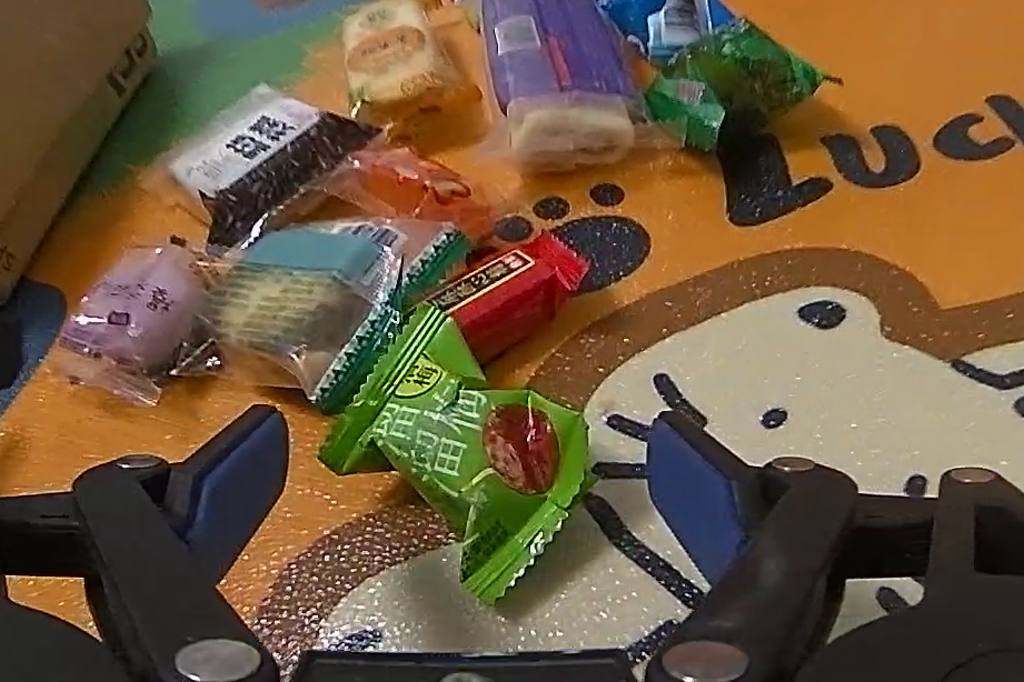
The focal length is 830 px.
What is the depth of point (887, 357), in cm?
18.4
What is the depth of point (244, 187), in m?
0.263
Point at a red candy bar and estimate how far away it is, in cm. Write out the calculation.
Position in the image: (517, 290)
Edge pixels: (492, 259), (537, 330)
Span in pixels = sqrt((537 - 492)**2 + (330 - 259)**2) = 84 px
Real span ~ 2.2 cm
Depth = focal length * real span / span in pixels = 830 * 2.2 / 84 = 21.7 cm
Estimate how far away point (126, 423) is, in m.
0.232
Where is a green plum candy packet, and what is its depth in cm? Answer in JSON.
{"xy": [498, 461], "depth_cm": 16.8}
